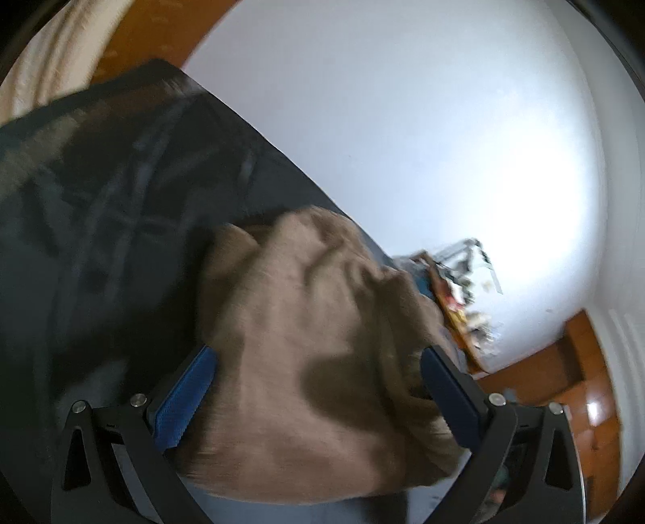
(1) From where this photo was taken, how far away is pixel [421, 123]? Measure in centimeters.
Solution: Roughly 117.9 cm
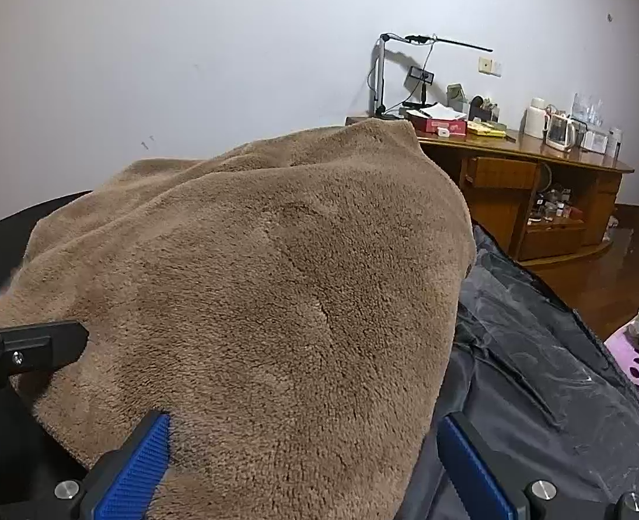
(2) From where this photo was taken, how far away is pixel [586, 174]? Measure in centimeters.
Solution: Roughly 162.7 cm
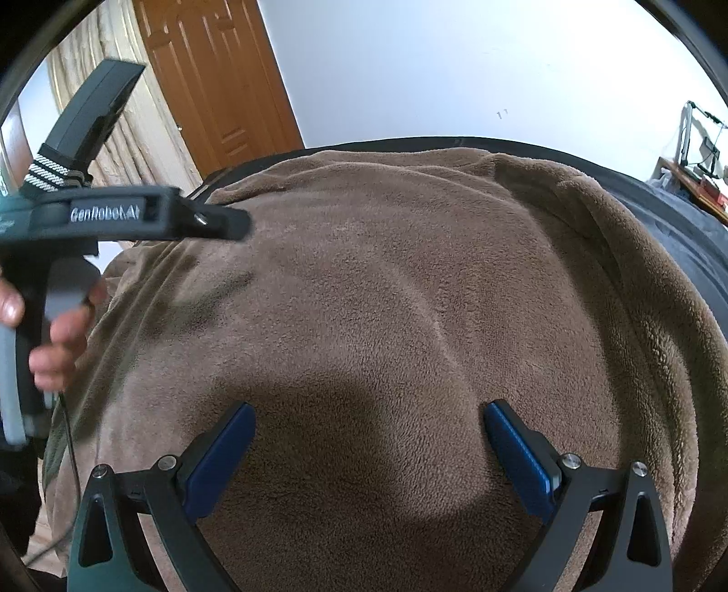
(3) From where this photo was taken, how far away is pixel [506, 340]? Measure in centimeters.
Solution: Roughly 11.5 cm
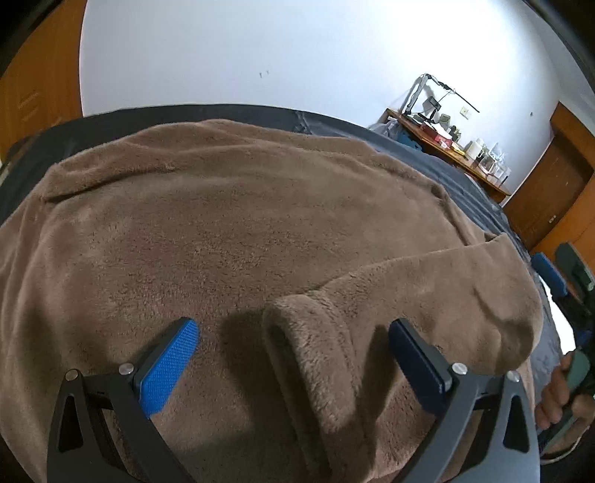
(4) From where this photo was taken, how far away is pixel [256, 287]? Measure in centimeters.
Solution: Roughly 13.7 cm
